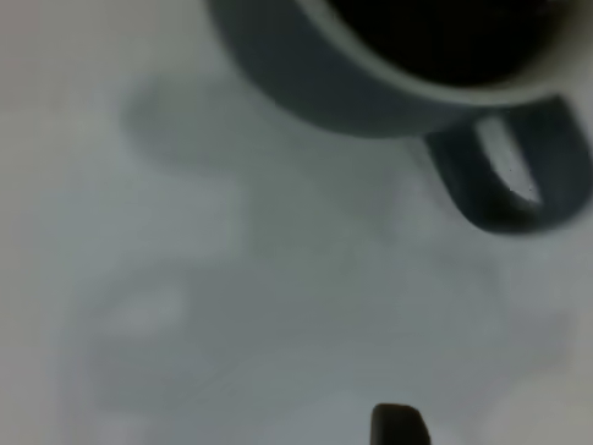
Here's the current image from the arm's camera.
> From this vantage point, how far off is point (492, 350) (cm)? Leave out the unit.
22.1
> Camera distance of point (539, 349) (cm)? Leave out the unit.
22.5
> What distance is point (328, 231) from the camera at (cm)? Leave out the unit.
20.5
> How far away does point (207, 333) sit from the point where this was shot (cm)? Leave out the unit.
20.0
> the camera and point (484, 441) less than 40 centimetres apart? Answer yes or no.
yes
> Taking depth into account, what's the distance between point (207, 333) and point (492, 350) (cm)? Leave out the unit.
8.5
